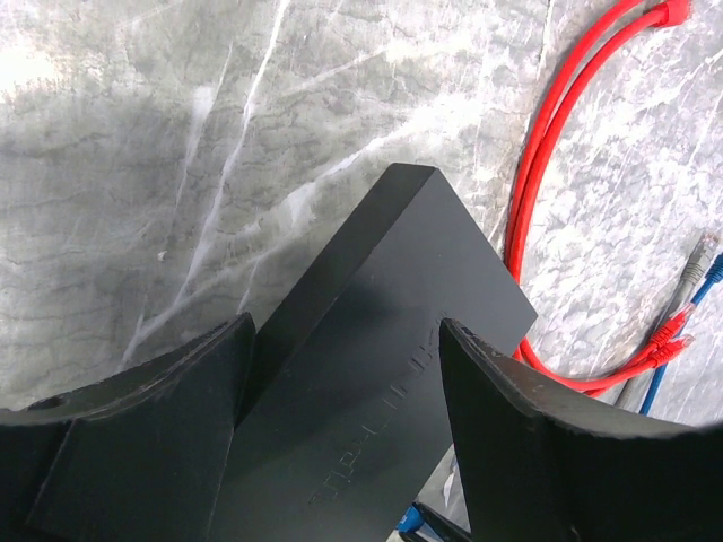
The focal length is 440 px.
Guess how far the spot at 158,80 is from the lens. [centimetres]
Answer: It's roughly 12.0 centimetres from the lens.
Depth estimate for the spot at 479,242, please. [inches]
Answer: Its depth is about 6.5 inches.
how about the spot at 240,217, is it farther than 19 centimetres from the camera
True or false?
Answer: false
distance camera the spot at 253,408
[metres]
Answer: I'd say 0.131 metres.
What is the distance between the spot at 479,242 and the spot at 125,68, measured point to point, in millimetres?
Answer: Close to 125 millimetres.
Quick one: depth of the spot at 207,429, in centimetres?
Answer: 11.1 centimetres.
